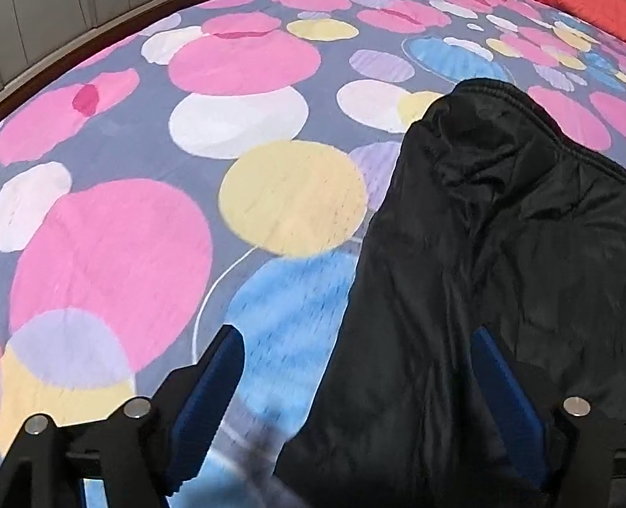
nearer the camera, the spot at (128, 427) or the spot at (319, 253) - The spot at (128, 427).
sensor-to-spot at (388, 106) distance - 0.344 m.
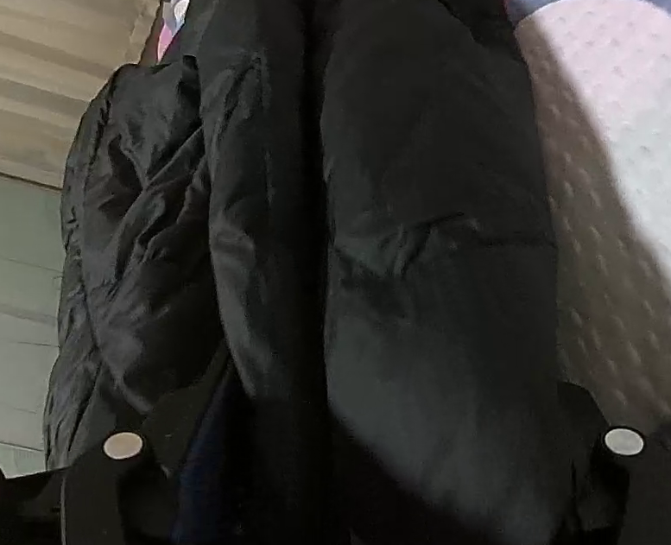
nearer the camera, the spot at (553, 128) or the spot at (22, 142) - The spot at (553, 128).
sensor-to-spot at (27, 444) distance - 1.836 m.
